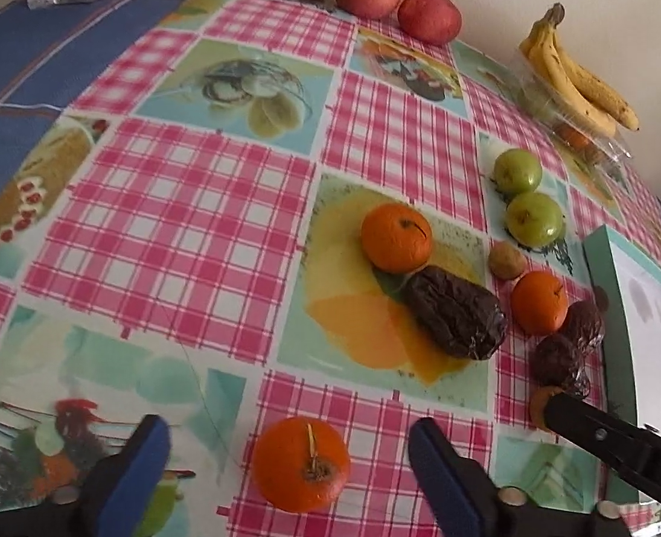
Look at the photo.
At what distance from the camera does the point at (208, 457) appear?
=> ~4.9 in
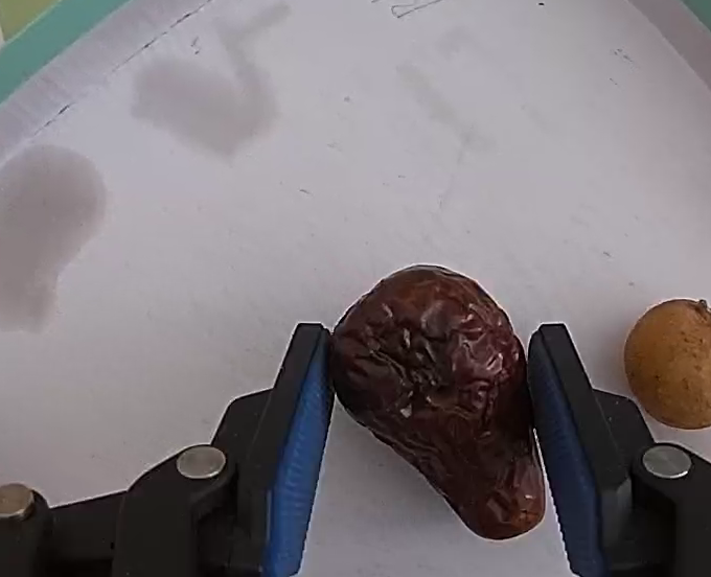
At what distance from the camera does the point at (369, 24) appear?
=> ~6.0 in
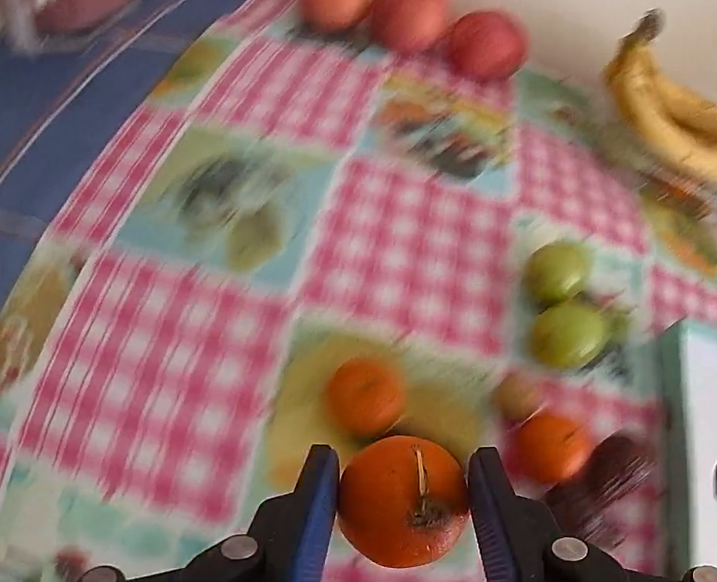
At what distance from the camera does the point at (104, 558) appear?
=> ~6.7 in
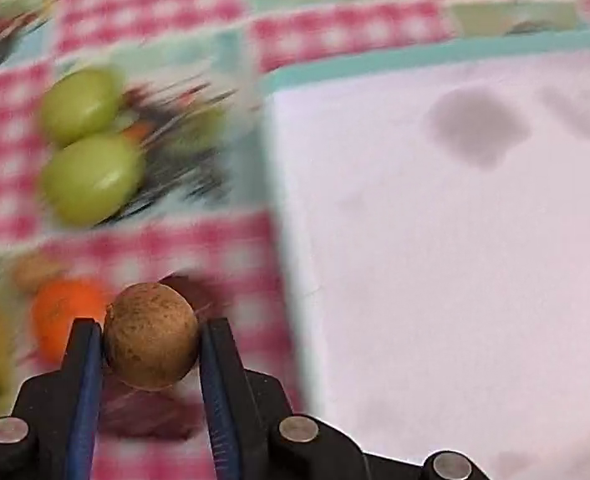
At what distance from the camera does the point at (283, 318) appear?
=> ~8.7 in
